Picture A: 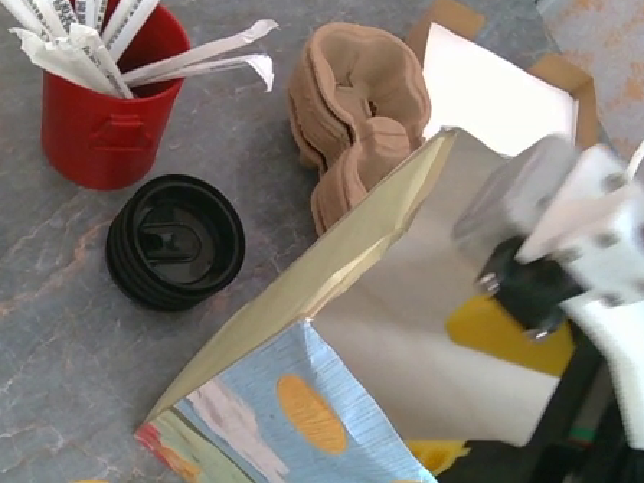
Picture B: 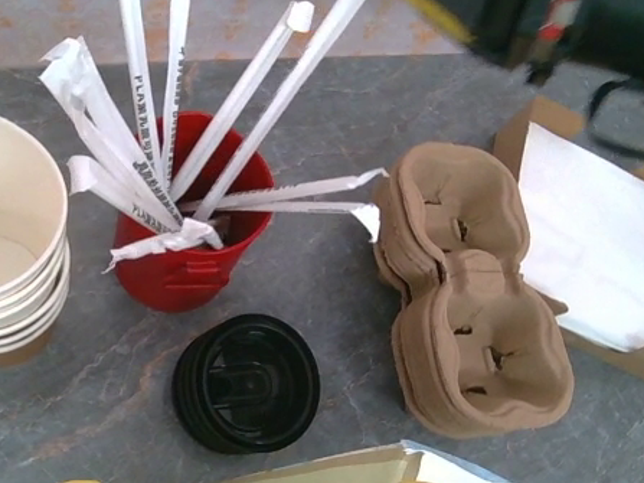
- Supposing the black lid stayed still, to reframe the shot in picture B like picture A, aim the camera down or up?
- down
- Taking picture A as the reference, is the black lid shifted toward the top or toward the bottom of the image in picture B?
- toward the bottom
